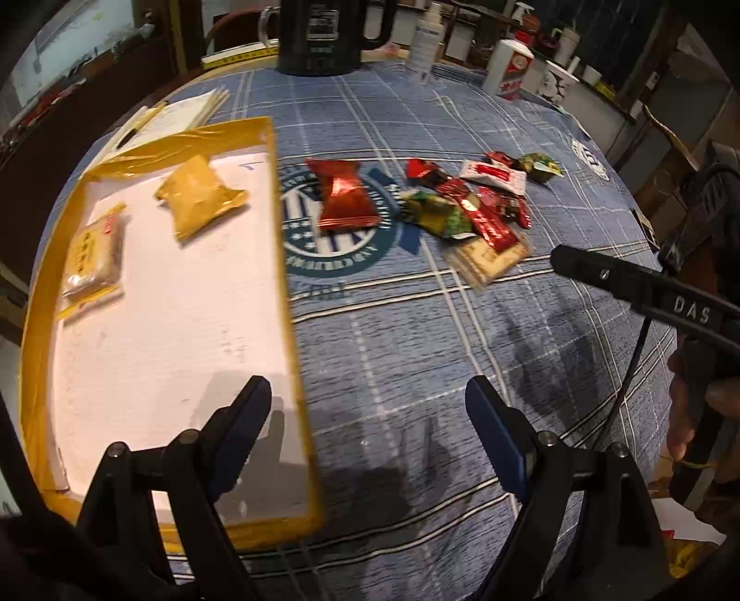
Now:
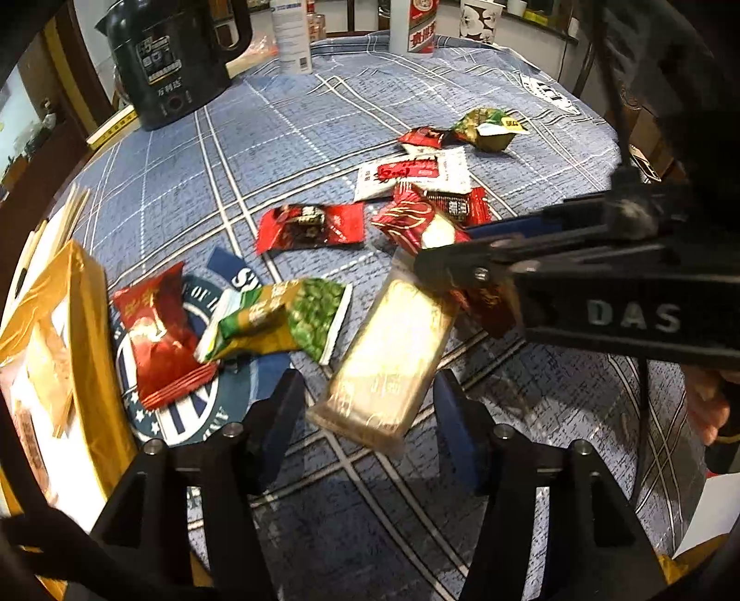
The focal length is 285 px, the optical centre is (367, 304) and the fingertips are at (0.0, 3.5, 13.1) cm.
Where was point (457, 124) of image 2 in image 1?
[521, 158]
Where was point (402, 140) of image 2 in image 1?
[488, 155]
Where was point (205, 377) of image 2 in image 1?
[370, 223]
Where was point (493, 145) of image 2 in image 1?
[539, 178]
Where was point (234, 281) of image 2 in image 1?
[387, 187]
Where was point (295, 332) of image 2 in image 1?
[450, 218]
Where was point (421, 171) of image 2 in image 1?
[500, 175]
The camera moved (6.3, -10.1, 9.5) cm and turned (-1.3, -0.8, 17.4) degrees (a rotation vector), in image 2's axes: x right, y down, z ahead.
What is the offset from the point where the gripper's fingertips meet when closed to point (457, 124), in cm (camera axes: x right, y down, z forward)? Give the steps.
Same point in image 1: (521, 158)
Lens distortion: too large to triangulate
Depth ≈ 20.4 cm
Right of the camera ≈ 7.9 cm
Down from the camera ≈ -15.8 cm
From the fingertips = (right, down, depth) − fingertips = (7.9, -15.8, 20.4) − (0.0, 3.5, 13.1) = (7.9, -19.3, 7.3) cm
Between the fingers? no
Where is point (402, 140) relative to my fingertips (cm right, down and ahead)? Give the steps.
Same point in image 1: (488, 155)
Lens distortion: too large to triangulate
Depth ≈ 18.7 cm
Right of the camera ≈ 2.6 cm
Down from the camera ≈ -12.3 cm
From the fingertips = (right, down, depth) − fingertips = (2.6, -12.3, 18.7) − (0.0, 3.5, 13.1) = (2.6, -15.8, 5.6) cm
Between the fingers? no
